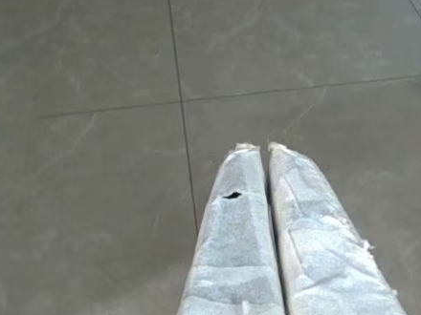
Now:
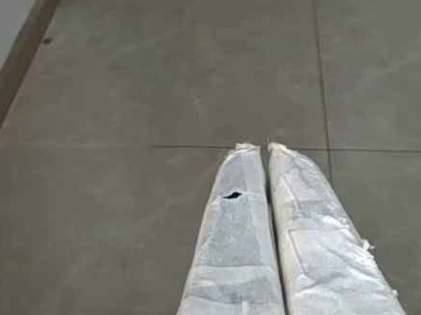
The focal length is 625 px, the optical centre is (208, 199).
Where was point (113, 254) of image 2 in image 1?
[11, 202]
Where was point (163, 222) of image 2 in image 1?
[50, 173]
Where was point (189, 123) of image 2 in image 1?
[67, 95]
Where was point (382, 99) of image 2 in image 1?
[224, 57]
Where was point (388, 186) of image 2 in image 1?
[230, 122]
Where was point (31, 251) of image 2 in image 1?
out of view
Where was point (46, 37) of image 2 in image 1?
out of view
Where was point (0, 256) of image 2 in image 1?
out of view
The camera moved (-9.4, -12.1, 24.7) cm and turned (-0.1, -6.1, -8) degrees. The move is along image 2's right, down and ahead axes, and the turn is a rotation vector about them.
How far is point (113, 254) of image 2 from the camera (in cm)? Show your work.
Match in image 1: (11, 202)
Lens distortion: small
With the camera's turn undone = (11, 202) rotated by (0.1, 6.1, 8) degrees = (83, 179)
Parallax in y = 179 − 254 = -75 px
Pixels from centre = 179 − 199 = -20 px
Depth = (focal length × move down − pixels from centre × move ahead) / parallax = (625 × (-12.1) − (-20) × 24.7) / (-75) = (-7562.5 − (-494)) / (-75) = -7068.5 / (-75) = 94.2 cm
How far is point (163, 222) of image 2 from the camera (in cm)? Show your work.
Match in image 1: (50, 173)
Lens distortion: small
With the camera's turn undone = (50, 173) rotated by (0.1, 6.1, 8) degrees = (124, 156)
Parallax in y = 156 − 222 = -66 px
Pixels from centre = 156 − 199 = -43 px
Depth = (focal length × move down − pixels from centre × move ahead) / parallax = (625 × (-12.1) − (-43) × 24.7) / (-66) = (-7562.5 − (-1062.1)) / (-66) = -6500.4 / (-66) = 98.5 cm
